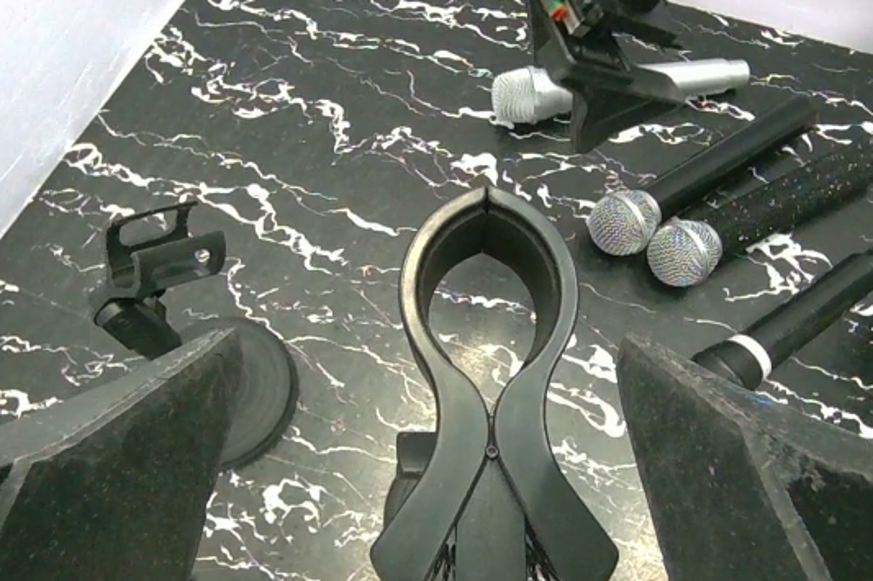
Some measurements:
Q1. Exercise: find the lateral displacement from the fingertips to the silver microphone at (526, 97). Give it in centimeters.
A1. Right by 7.8 cm.

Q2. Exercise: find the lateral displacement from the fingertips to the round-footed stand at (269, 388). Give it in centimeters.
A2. Left by 12.0 cm.

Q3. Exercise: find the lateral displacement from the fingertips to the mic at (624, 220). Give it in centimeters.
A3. Right by 14.4 cm.

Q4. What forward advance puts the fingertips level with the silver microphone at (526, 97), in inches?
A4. 15.3 in.

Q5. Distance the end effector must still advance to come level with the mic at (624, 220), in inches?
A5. 10.2 in.

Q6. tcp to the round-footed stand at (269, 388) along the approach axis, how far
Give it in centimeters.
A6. 15.0 cm.

